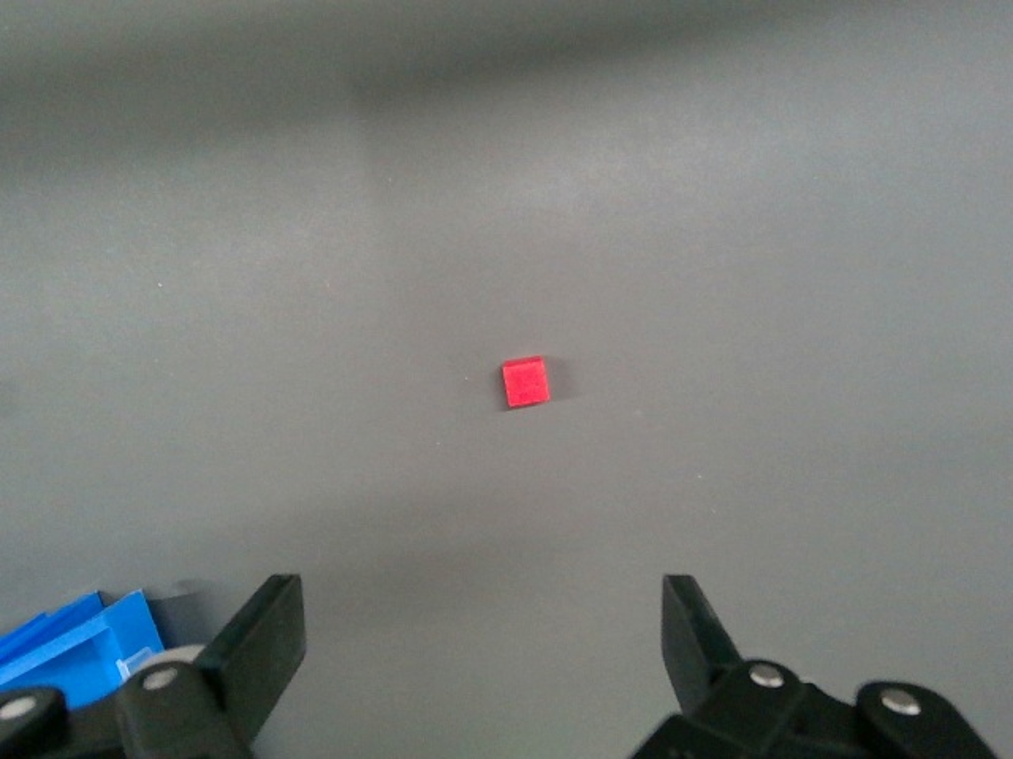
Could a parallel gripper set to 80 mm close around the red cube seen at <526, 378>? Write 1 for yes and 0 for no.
1
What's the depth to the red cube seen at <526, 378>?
Looks like 556 mm.
